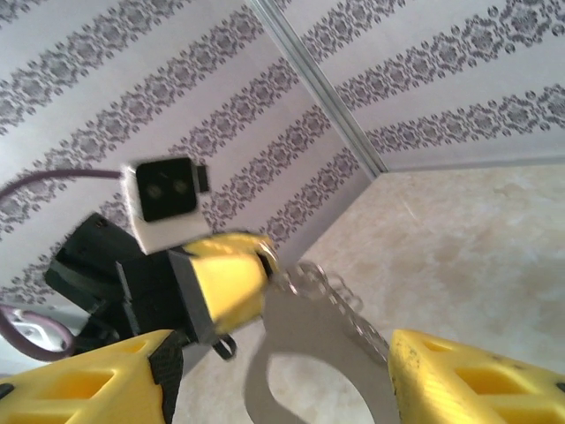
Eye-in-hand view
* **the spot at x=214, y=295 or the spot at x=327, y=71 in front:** the spot at x=214, y=295
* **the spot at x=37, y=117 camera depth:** 64 cm
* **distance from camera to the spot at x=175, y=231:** 24 cm
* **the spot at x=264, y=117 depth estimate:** 81 cm
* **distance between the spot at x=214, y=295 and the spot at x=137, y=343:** 10 cm
